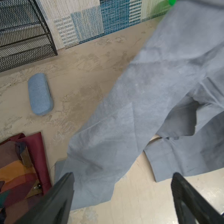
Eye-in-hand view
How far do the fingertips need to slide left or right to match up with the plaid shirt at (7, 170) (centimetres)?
left: 25.0

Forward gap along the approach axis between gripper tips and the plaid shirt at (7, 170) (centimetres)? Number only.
13.2

